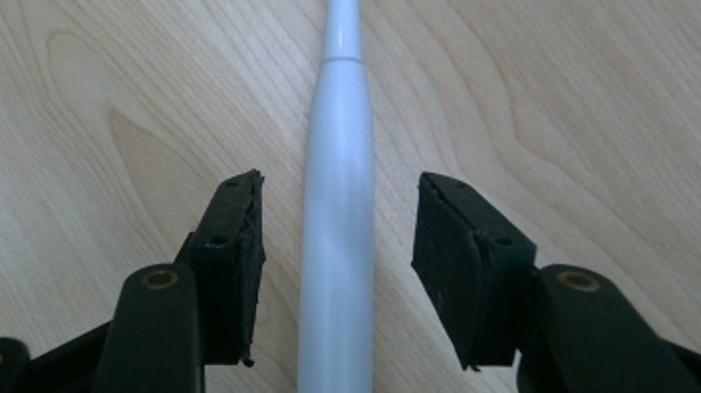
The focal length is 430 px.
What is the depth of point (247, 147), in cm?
16.7
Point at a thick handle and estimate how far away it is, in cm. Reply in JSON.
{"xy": [338, 239], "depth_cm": 14.4}
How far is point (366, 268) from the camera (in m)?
0.148
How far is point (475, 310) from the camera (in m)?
0.072
